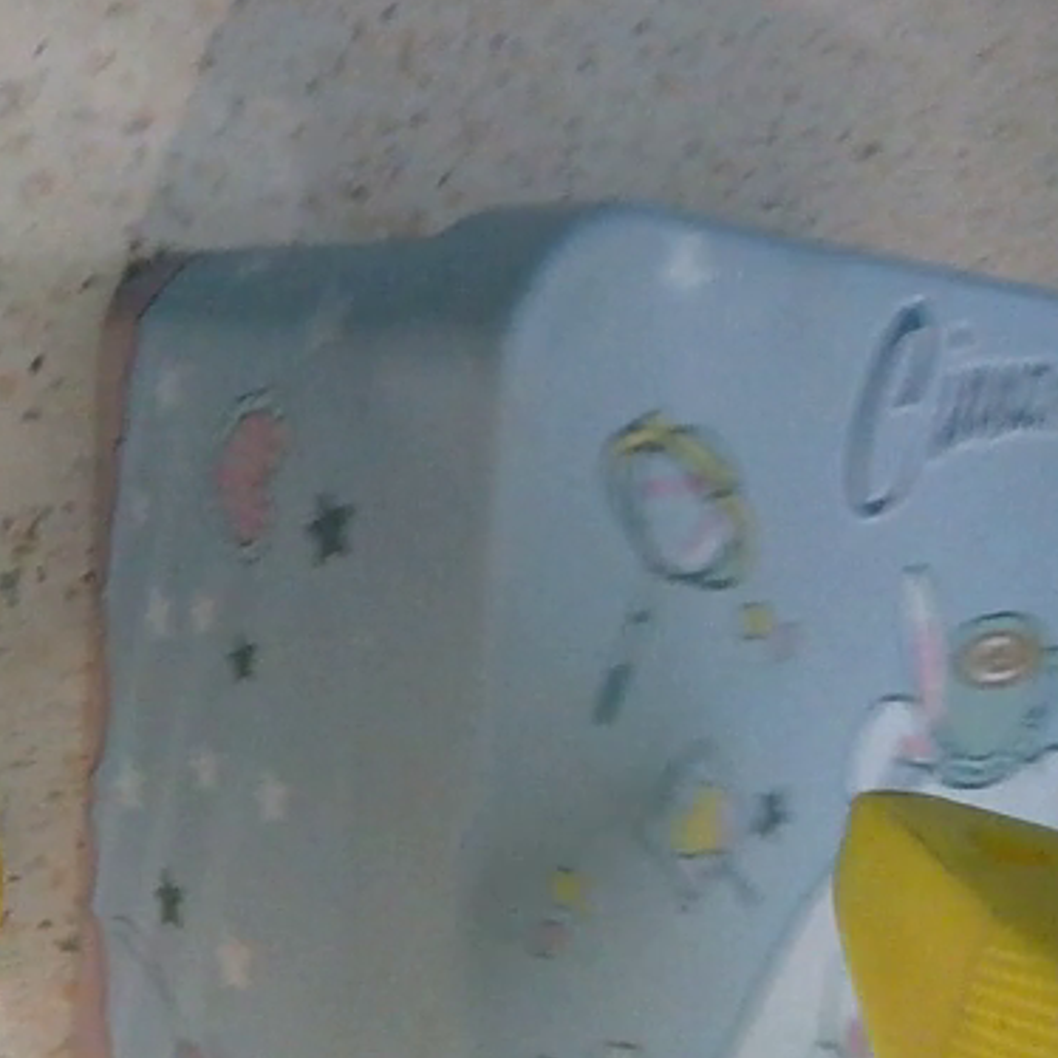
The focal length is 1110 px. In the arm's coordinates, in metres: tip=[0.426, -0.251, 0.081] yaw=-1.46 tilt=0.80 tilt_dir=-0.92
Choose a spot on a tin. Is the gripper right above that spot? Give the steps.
Tin: pixel (626, 669)
Going straight down, the gripper lands at: (413, 844)
Gap right in the image: about 0.013 m
Gap up in the image: about 0.016 m
Image right, in the arm's axes = (cos(yaw), sin(yaw)) = (cos(-1.46), sin(-1.46)) = (0.111, -0.994)
Image up, in the arm's axes = (-sin(yaw), cos(yaw)) = (0.994, 0.111)
Move = gap right * image right + gap up * image up = 0.013 * (0.111, -0.994) + 0.016 * (0.994, 0.111) = (0.017, -0.011) m
New position = tip + move = (0.426, -0.251) + (0.017, -0.011) = (0.443, -0.262) m
Distance to move = sqrt(0.017^2 + (-0.011)^2) = 0.02025 m
Lined up (within 0.02 m)? 0.02025 >= 0.02, so no
